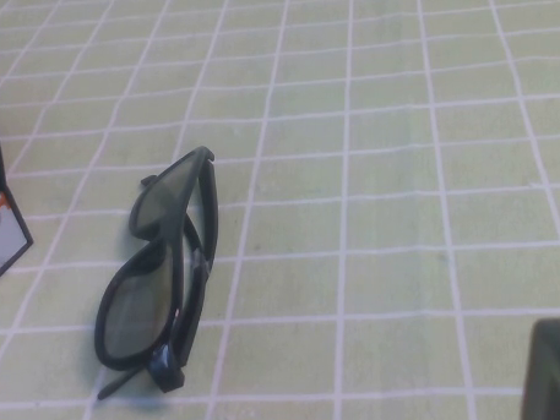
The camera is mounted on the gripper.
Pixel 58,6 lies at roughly 604 mm from the camera.
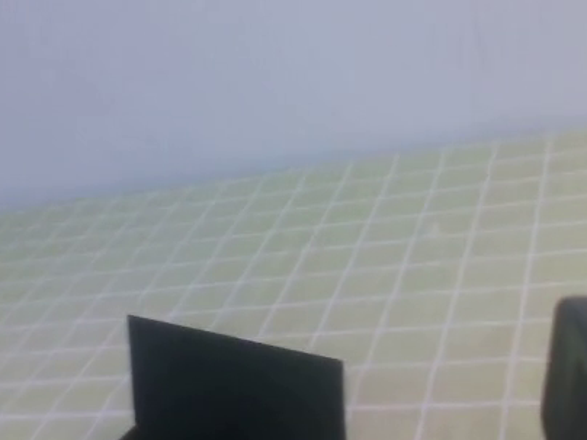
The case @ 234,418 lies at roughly 464 mm from the camera.
